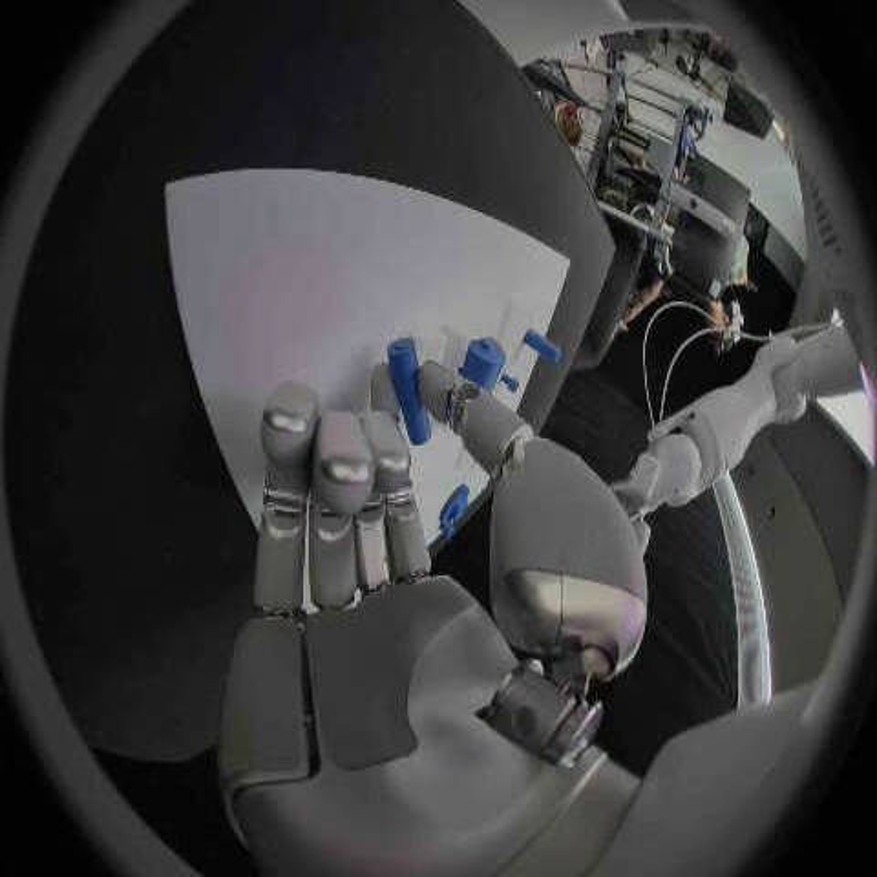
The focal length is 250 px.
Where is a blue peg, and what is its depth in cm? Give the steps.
Pixel: (410, 388)
Edge pixels: (398, 339), (418, 444)
Size in pixels = √((418 − 398)² + (444 − 339)²) = 107 px
Physical size ≈ 5.9 cm
Distance from the camera = focal length × physical size / size in pixels = 250 × 5.9 / 107 = 13.8 cm
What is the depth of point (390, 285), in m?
0.115
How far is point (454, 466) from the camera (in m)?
0.312
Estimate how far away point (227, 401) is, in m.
0.081
